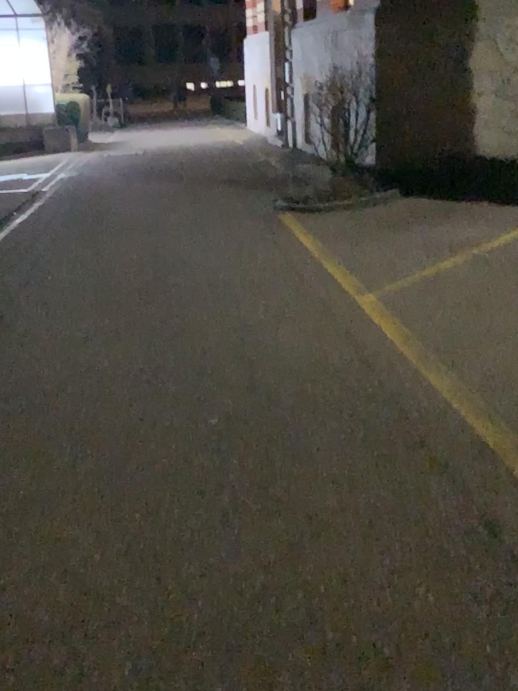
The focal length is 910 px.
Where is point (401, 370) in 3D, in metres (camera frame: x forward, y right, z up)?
(4.80, 0.75, -0.13)

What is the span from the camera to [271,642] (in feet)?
8.51

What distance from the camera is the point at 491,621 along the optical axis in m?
2.62

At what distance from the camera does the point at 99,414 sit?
177 inches

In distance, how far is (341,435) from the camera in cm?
404

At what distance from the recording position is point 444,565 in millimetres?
2931

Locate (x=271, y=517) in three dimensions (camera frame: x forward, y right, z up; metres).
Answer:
(3.33, 0.05, -0.62)

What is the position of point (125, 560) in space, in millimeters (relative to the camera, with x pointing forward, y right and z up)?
(3080, -446, -718)

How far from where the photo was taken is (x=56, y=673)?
2515mm

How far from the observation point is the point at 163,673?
2489mm

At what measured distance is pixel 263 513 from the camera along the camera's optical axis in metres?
3.37

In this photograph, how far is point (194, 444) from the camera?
4054mm
